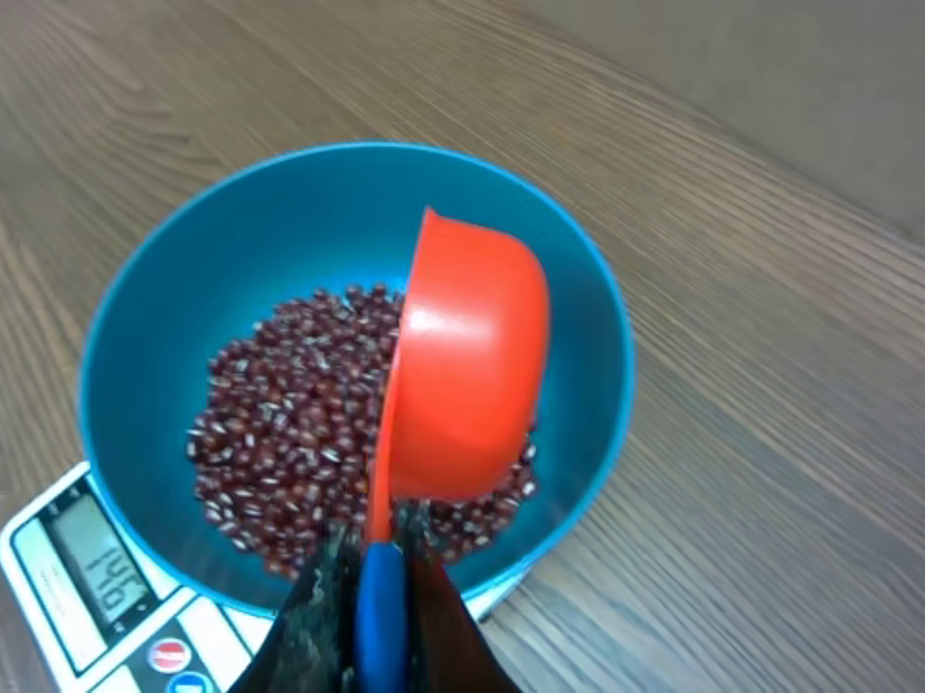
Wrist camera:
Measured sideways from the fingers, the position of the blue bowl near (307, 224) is 4 centimeters to the left.
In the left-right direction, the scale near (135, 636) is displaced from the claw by 10 centimeters to the left.
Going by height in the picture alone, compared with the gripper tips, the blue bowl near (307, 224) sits higher.
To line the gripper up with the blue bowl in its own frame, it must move 1 centimeter up.
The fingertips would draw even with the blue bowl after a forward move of 18 centimeters.
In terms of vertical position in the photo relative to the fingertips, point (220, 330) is further up.
